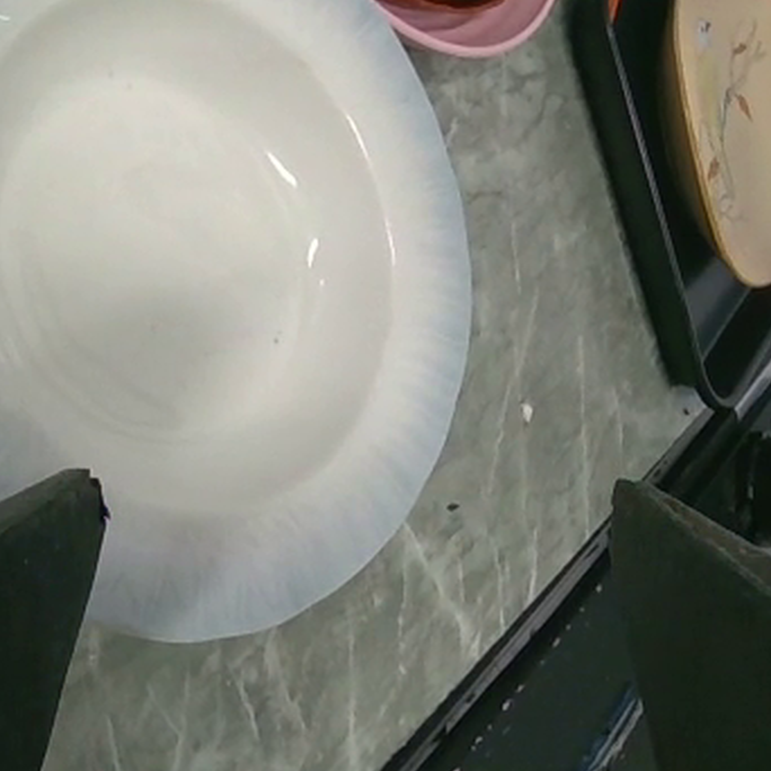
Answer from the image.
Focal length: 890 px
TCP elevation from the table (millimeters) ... 98
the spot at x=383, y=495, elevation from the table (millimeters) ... 35
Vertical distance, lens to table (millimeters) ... 203
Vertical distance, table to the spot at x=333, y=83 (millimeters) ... 31
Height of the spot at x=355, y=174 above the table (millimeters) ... 27
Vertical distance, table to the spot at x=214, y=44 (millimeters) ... 22
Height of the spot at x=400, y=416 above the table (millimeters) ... 34
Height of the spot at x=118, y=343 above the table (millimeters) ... 0
